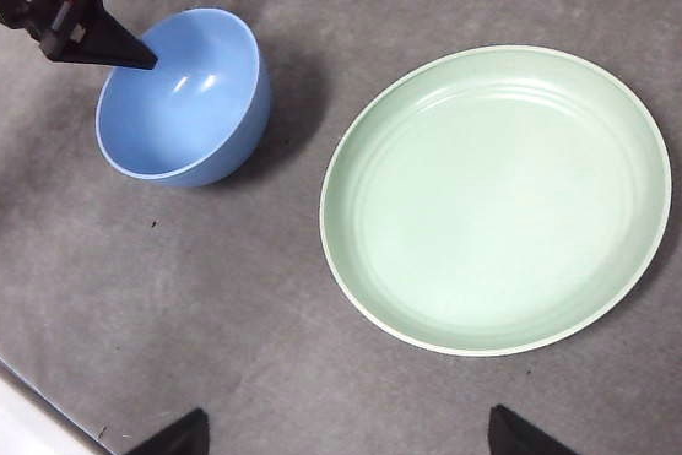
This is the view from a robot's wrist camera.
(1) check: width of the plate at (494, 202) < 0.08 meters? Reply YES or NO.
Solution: NO
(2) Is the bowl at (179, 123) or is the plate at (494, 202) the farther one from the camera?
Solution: the bowl
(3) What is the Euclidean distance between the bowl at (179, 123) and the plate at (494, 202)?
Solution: 0.258 meters
